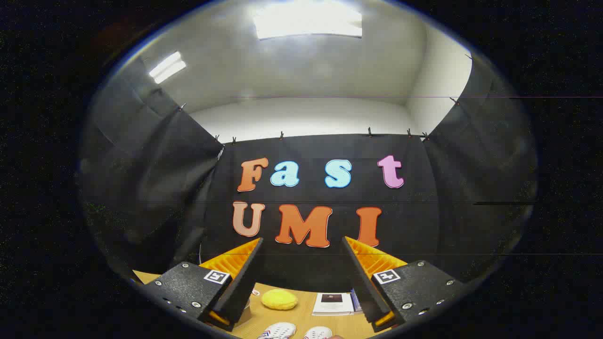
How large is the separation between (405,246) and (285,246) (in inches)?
31.53

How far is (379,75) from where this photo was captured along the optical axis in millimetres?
1830

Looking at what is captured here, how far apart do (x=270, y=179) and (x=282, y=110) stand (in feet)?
5.69

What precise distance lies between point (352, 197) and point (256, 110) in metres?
2.45

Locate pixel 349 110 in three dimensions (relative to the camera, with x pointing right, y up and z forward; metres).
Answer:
(0.690, 1.205, 2.214)

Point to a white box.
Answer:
(333, 303)

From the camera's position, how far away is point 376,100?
2.37 metres

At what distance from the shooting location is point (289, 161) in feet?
4.20

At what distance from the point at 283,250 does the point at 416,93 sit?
124.36 inches

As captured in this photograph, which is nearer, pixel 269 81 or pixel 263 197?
pixel 263 197

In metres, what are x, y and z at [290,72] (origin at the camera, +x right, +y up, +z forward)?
(-0.264, 1.964, 2.013)

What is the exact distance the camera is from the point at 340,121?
2099mm

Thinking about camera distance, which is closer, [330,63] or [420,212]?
[420,212]

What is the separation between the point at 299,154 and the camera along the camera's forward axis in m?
1.30

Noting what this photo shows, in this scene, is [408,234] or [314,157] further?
[314,157]

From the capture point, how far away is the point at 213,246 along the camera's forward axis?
1002 mm

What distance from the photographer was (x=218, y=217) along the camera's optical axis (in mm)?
1140

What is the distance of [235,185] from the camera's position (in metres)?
1.29

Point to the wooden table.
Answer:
(301, 320)
